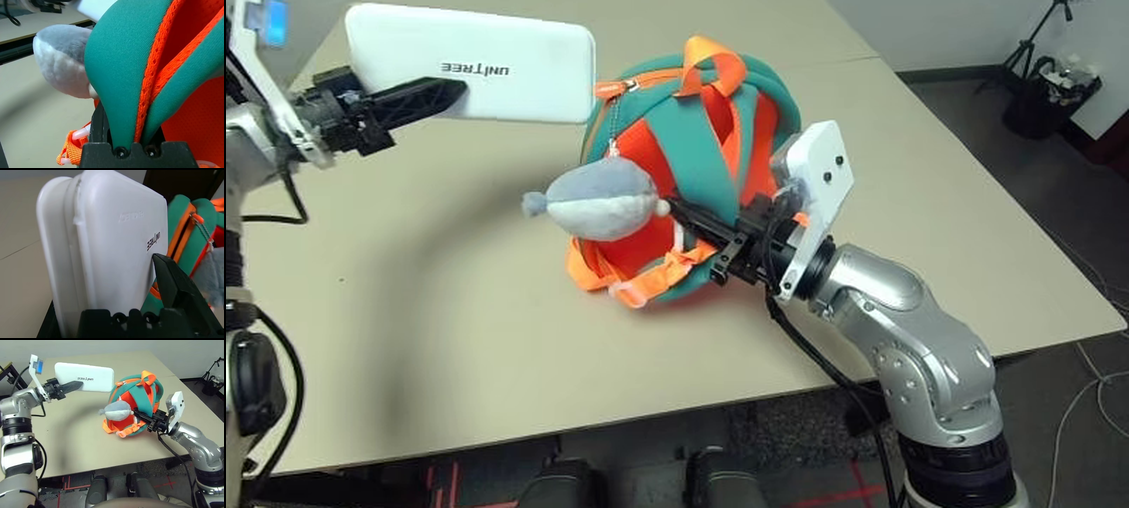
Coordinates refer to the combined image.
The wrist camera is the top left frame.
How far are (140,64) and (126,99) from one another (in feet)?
0.058

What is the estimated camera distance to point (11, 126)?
0.314 meters

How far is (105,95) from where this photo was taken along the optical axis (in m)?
0.074

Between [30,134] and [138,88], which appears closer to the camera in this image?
[138,88]

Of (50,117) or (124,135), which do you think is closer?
(124,135)

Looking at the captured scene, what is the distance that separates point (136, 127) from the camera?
6.8 centimetres

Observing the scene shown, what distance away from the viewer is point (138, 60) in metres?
0.062

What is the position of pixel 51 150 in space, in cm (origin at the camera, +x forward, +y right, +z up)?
(25.9, -10.9, -12.6)

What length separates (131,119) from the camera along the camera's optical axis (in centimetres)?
6.7

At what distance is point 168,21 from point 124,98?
3.8 cm

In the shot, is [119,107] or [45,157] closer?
[119,107]

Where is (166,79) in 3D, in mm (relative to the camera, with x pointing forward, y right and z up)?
(60, 24, 2)

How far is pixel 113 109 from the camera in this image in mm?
72

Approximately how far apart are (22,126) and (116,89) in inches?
12.98

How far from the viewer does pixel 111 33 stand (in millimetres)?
65

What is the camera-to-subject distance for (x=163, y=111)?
0.062 metres

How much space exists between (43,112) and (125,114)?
12.91 inches
